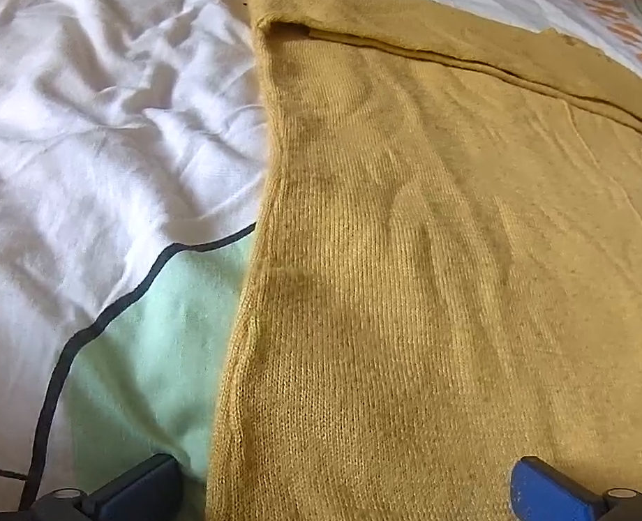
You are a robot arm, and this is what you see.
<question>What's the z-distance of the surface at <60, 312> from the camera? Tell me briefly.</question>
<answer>Estimated at 14.0 cm.</answer>
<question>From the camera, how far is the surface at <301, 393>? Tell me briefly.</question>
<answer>It's 13.6 cm away.</answer>
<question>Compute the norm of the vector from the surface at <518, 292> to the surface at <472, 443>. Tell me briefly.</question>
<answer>That's roughly 7.1 cm.</answer>
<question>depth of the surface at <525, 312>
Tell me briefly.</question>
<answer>Estimated at 18.0 cm.</answer>
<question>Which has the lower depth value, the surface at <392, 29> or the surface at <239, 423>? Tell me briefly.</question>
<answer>That would be the surface at <239, 423>.</answer>
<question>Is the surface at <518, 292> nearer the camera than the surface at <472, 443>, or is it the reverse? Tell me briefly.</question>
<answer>The surface at <472, 443>.</answer>
